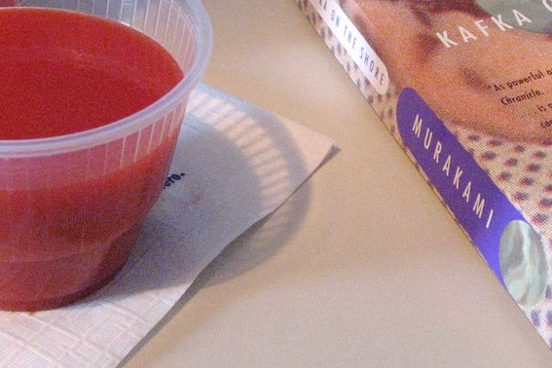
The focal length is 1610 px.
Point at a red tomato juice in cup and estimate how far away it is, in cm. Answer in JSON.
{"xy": [22, 102], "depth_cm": 38.3}
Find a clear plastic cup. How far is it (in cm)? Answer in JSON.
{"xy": [19, 183], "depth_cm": 36.4}
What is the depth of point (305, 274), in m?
0.413
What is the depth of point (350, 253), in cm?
42.0
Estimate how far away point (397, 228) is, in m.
0.429
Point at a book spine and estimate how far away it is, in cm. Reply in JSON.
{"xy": [470, 200], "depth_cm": 41.9}
